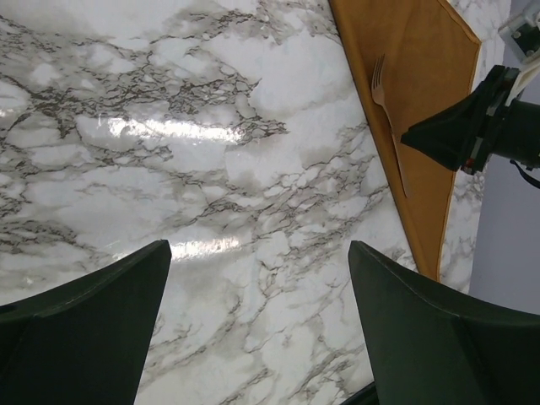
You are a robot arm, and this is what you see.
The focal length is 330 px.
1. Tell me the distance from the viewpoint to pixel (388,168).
17.5 inches.
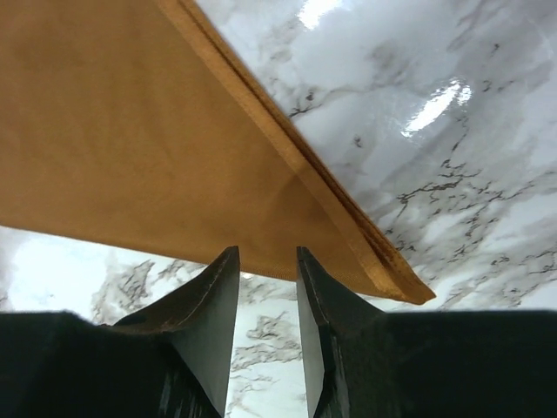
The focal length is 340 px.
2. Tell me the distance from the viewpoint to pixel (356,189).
6.6 inches.
